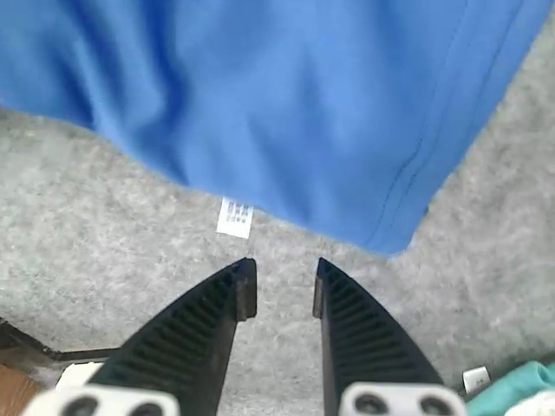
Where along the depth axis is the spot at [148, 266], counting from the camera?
21.6 cm
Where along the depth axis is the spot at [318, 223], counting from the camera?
18.7 cm
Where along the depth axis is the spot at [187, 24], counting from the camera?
15.0 cm
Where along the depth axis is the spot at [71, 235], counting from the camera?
20.9 cm
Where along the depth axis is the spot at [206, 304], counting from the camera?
10.7 cm
